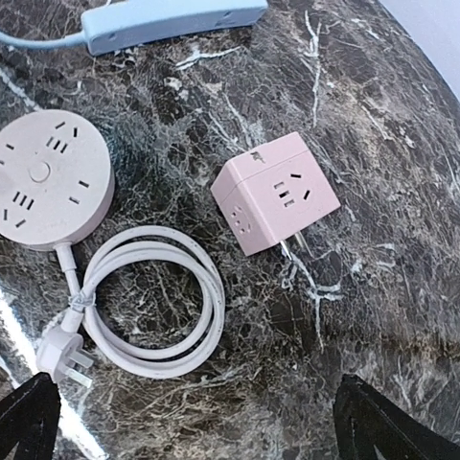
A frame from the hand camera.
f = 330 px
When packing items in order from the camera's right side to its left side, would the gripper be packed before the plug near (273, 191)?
No
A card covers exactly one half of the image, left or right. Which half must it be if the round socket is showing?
Right
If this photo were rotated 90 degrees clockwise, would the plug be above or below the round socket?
Below
